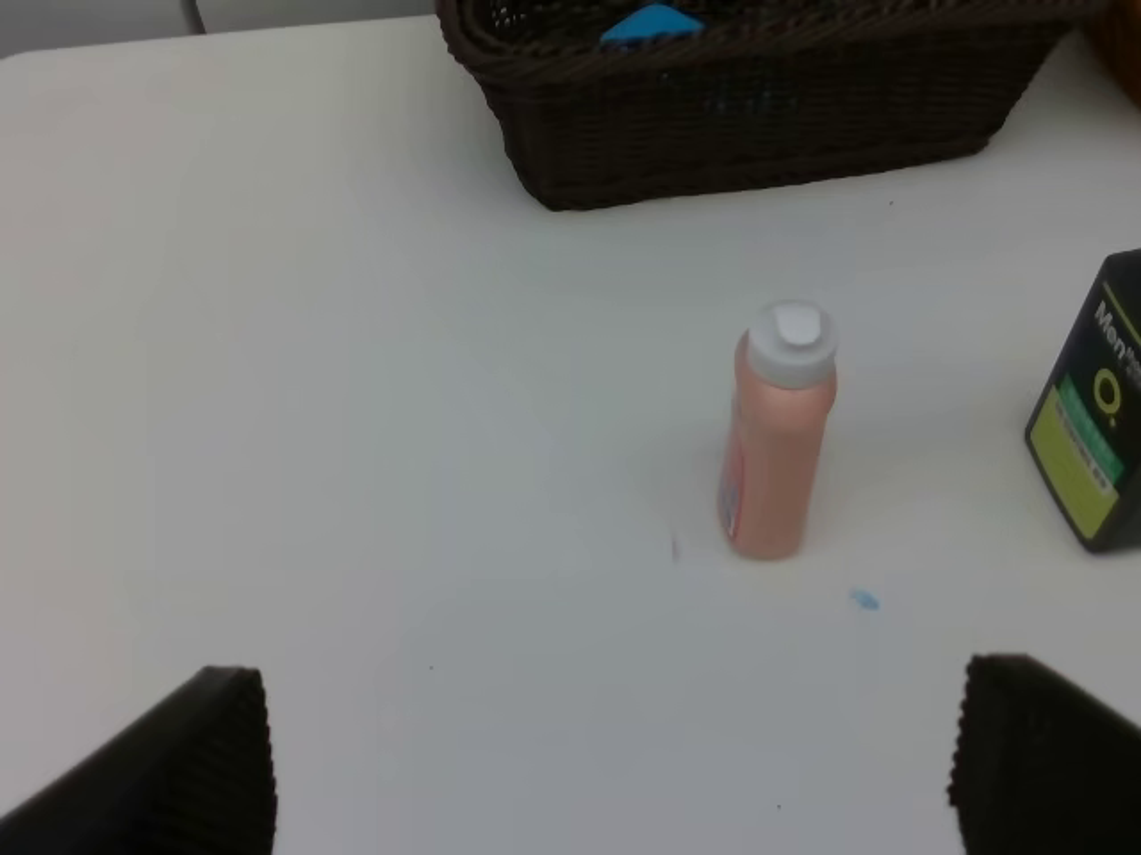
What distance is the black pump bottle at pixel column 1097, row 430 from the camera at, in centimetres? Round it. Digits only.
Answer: 39
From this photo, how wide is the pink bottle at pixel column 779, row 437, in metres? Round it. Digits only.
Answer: 0.03
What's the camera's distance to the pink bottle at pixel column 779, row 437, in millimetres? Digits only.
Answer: 358
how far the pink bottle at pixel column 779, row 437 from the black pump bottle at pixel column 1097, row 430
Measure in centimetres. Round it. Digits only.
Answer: 12
